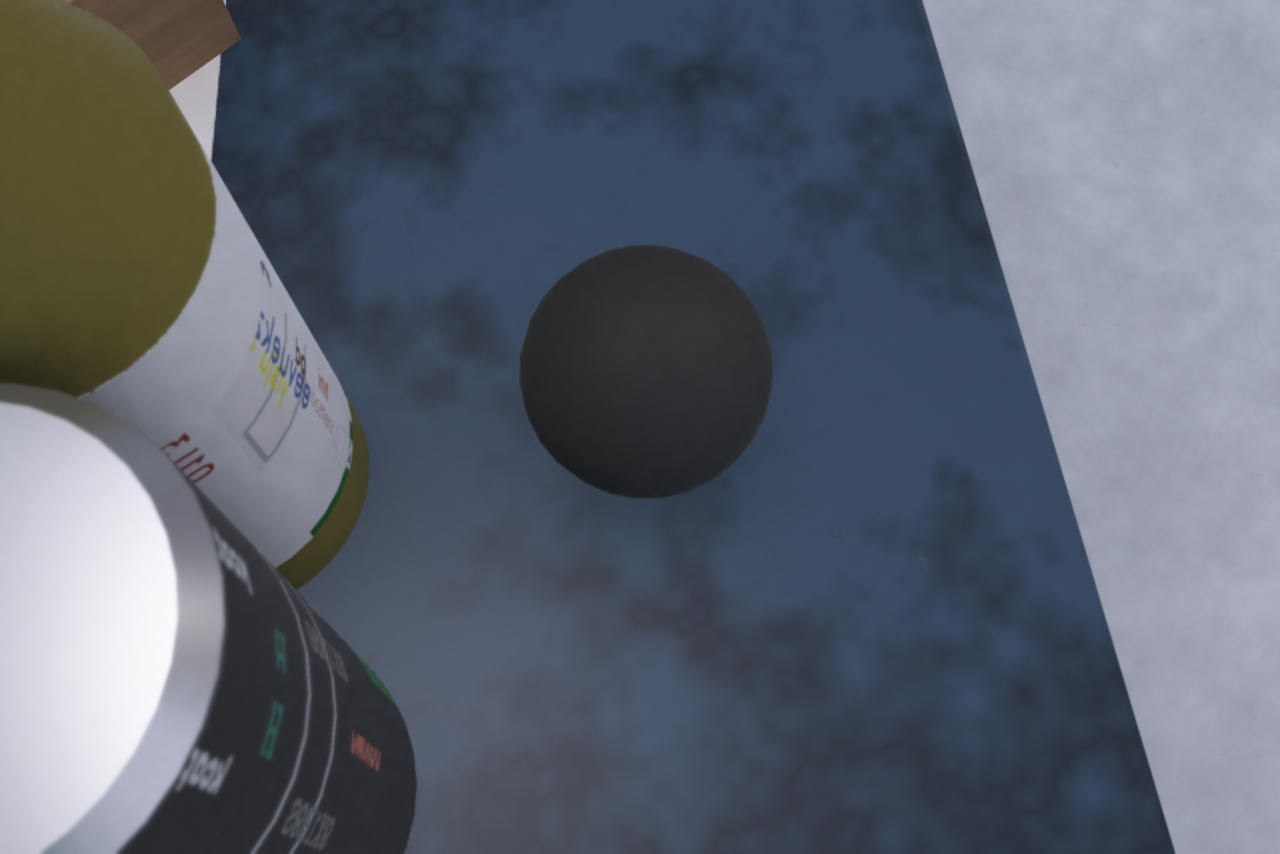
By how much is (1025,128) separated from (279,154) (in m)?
0.907

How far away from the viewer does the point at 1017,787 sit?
267 millimetres

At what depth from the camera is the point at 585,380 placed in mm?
255

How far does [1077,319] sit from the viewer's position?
106.7 cm

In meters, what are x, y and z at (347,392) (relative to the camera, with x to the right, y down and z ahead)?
(-0.062, -0.007, 0.304)

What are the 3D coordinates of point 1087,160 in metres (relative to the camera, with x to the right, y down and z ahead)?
(0.346, -0.206, 1.119)

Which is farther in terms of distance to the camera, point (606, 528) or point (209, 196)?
point (606, 528)

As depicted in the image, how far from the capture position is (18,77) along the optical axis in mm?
169

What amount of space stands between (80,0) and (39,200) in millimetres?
147

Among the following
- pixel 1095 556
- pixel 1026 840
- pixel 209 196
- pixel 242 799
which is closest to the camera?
pixel 242 799

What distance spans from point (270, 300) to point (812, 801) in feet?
0.435

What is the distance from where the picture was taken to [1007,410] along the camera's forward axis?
296 mm

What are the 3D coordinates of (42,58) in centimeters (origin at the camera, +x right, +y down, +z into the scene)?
(-7.2, -4.4, 17.3)

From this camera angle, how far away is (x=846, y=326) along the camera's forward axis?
0.305 meters

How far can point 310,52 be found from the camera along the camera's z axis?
0.339m

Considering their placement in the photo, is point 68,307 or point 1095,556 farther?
point 1095,556

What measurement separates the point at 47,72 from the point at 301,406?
8.6cm

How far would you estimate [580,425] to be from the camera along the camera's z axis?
0.258m

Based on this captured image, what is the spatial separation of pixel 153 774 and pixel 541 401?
120mm

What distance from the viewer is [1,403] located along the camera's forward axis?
171 mm

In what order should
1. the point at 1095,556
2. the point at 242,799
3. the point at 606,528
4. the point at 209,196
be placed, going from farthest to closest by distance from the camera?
1. the point at 1095,556
2. the point at 606,528
3. the point at 209,196
4. the point at 242,799

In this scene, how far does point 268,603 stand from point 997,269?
184 millimetres

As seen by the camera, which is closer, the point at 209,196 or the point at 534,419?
the point at 209,196
